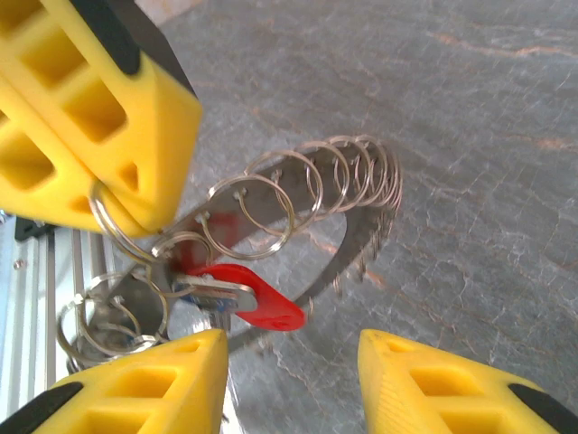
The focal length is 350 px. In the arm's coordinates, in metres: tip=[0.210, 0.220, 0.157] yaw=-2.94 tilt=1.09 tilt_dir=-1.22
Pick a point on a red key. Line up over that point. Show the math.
Red key: at (262, 307)
Going straight down, the gripper lands at: (361, 410)
Error right in the image ≈ -0.014 m
Error up in the image ≈ 0.016 m
Image right, in the arm's axes = (cos(yaw), sin(yaw)) = (cos(-2.94), sin(-2.94)) = (-0.980, -0.200)
Image up, in the arm's axes = (-sin(yaw), cos(yaw)) = (0.200, -0.980)
Move = error right * image right + error up * image up = -0.014 * (-0.980, -0.200) + 0.016 * (0.200, -0.980) = (0.017, -0.013) m
New position = tip + move = (0.210, 0.220) + (0.017, -0.013) = (0.227, 0.207) m
Distance to move = sqrt(0.017^2 + (-0.013)^2) = 0.021 m
Lined up before moving (within 0.02 m)? 0.021 >= 0.02, so no
